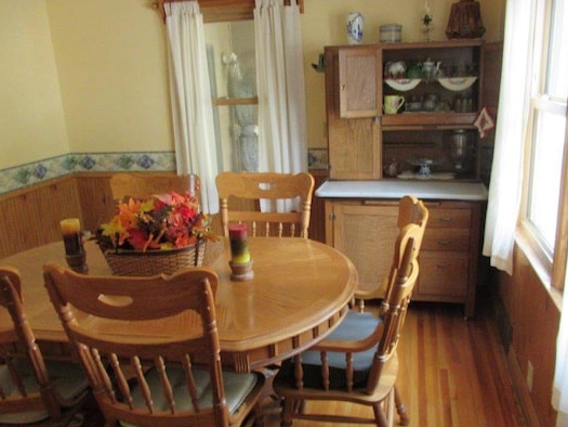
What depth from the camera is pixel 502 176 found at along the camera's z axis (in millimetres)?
2459

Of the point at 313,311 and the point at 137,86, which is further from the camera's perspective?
the point at 137,86

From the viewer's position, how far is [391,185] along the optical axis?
3.18 metres

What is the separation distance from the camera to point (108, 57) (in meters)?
3.87

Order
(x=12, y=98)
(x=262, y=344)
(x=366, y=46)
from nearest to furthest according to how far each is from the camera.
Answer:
(x=262, y=344), (x=366, y=46), (x=12, y=98)

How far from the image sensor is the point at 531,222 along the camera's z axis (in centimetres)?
244

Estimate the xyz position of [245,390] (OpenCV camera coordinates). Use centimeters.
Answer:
(-13, 59, 163)

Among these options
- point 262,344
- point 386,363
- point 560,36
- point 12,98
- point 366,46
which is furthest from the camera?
point 12,98

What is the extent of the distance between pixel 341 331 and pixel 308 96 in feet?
6.87

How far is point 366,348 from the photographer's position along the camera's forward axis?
155 cm

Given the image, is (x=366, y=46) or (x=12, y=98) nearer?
(x=366, y=46)

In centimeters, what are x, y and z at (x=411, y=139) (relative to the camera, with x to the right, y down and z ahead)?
(90, -52, 340)

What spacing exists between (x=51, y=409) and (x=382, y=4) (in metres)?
2.97

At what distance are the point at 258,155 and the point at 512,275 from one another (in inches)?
79.6

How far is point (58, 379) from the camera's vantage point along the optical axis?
1.80 metres

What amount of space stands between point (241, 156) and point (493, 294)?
6.81ft

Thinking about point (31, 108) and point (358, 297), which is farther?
point (31, 108)

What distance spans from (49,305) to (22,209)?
7.36 ft

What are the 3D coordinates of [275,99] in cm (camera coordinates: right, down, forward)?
(-6, -82, 350)

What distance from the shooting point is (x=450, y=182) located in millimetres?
3187

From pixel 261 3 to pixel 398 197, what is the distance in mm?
1655

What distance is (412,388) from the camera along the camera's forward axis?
237cm

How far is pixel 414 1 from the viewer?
10.5 feet
